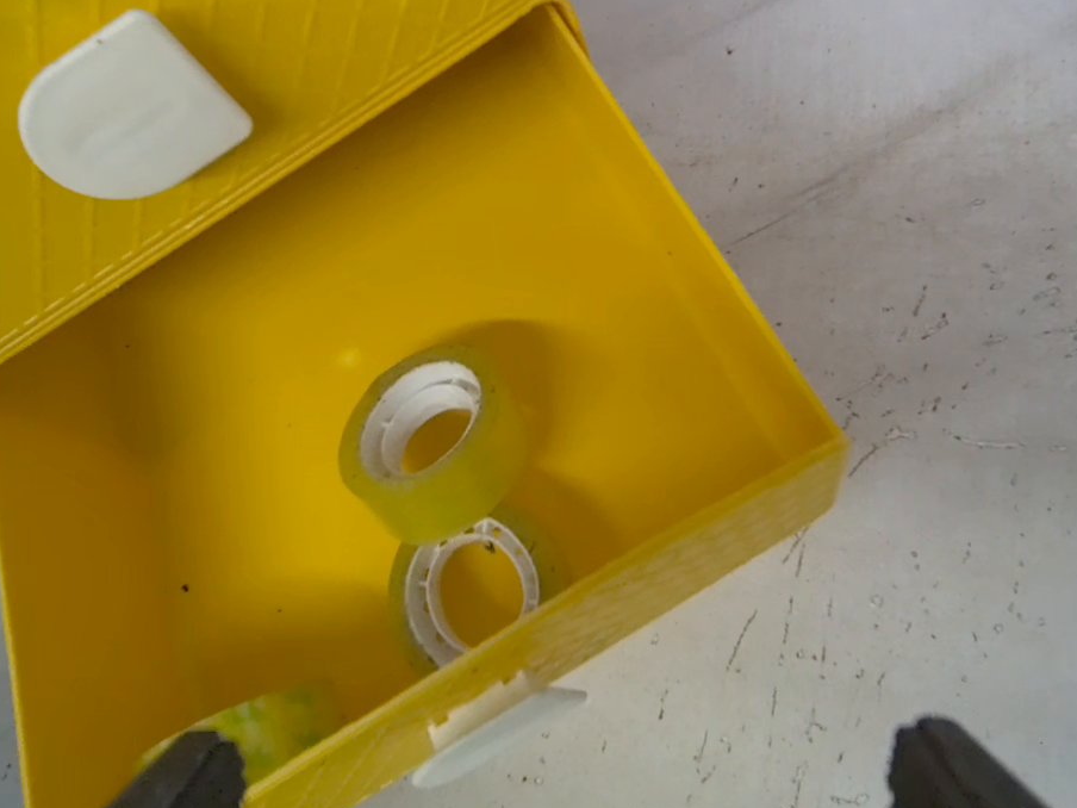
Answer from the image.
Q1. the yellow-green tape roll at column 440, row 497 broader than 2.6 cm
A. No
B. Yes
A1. B

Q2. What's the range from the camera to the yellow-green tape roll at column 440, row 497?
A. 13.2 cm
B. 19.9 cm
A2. B

